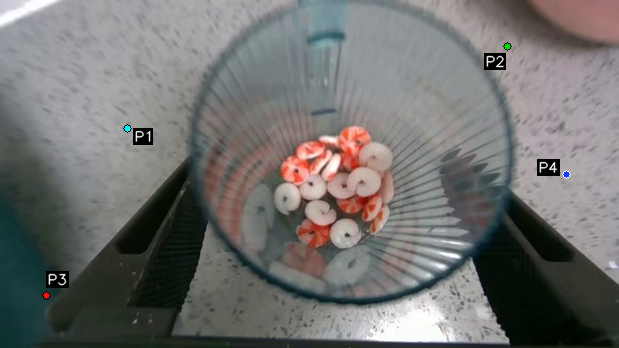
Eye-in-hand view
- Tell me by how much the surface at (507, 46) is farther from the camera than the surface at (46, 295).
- about 1.6 inches
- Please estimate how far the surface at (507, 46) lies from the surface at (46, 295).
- about 12.1 inches
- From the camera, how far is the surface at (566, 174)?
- about 7.2 inches
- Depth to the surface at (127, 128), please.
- about 7.7 inches
